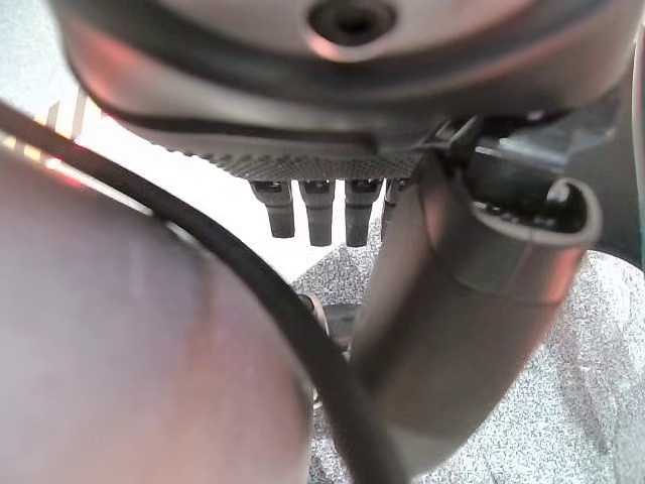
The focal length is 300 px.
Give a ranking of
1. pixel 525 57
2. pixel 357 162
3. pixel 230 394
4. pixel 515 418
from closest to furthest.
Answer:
pixel 525 57, pixel 357 162, pixel 230 394, pixel 515 418

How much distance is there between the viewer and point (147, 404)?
0.099 m

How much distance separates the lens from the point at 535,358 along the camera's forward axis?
1.675 feet

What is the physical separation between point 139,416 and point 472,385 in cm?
10.0

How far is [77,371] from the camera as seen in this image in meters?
0.089

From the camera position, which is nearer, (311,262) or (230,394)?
(230,394)

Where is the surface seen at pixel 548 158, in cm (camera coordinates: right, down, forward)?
(3.8, -1.7, 5.4)

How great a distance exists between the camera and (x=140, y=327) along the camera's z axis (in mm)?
103

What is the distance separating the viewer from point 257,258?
8.8cm

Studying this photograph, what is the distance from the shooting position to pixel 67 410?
0.085m

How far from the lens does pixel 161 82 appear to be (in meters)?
0.054

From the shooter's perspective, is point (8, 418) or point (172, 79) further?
point (8, 418)

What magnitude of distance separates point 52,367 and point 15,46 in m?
0.744

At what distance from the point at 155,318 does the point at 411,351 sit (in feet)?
0.269

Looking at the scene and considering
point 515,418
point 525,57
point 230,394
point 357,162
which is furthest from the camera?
point 515,418

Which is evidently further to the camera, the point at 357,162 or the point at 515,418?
the point at 515,418

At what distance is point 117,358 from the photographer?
0.098m

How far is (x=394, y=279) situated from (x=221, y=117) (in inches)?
2.01

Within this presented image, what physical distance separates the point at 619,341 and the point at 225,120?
70.5 cm

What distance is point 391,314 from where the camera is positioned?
7.5cm

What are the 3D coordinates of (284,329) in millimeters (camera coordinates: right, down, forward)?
(-14, 20, 81)

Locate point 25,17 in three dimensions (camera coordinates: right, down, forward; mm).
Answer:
(-552, -419, 516)

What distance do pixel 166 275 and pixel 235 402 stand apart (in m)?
0.052
